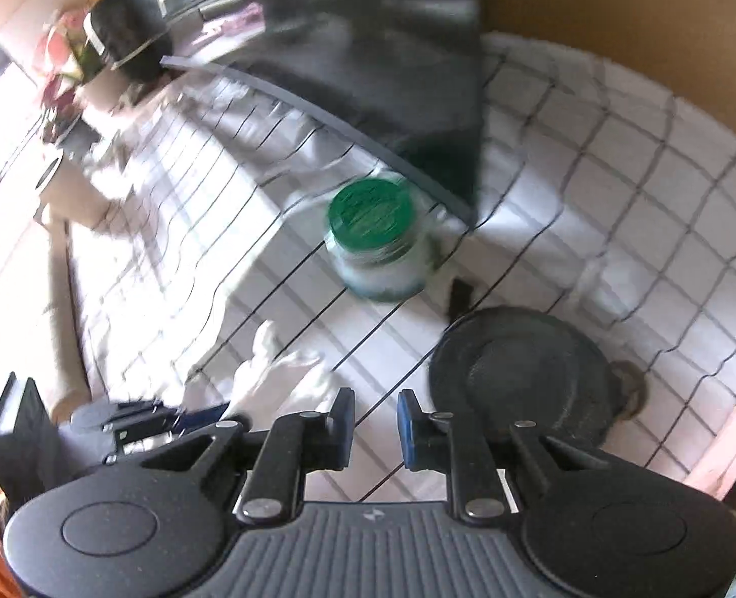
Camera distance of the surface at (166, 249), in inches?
~15.5 inches.
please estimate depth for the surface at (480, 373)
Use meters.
~0.261 meters.
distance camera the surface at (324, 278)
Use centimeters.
~33.5 centimeters.
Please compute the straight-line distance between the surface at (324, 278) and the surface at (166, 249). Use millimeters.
~210 millimeters.
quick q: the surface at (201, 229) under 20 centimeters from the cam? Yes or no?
No.
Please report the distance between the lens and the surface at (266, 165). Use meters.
~0.378 meters.
